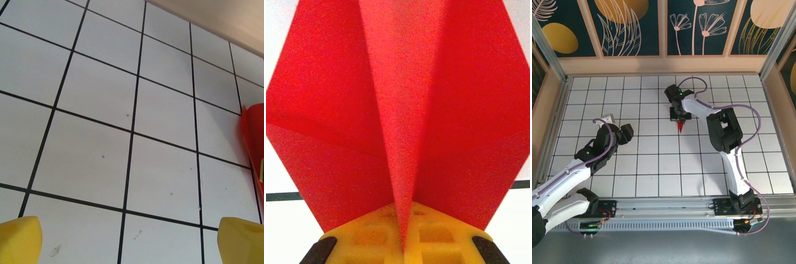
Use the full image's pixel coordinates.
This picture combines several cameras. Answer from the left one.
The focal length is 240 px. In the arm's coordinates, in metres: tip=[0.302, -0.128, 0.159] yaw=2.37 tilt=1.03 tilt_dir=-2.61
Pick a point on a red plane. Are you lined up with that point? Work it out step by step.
Red plane: at (263, 132)
Spot straight below the gripper: (60, 255)
Gap right in the picture ~ 0.286 m
Gap up in the picture ~ 0.185 m
Picture right, in the arm's axes = (cos(yaw), sin(yaw)) = (cos(2.37), sin(2.37)) = (-0.717, 0.697)
Picture up, in the arm's axes = (-sin(yaw), cos(yaw)) = (-0.697, -0.717)
Move = gap right * picture right + gap up * picture up = 0.286 * (-0.717, 0.697) + 0.185 * (-0.697, -0.717) = (-0.334, 0.067) m
Goal = tip + move = (0.302, -0.128) + (-0.334, 0.067) = (-0.032, -0.061) m
Distance to move = sqrt((-0.334)**2 + 0.067**2) = 0.341 m
Lined up (within 0.02 m)? 0.341 >= 0.02, so no
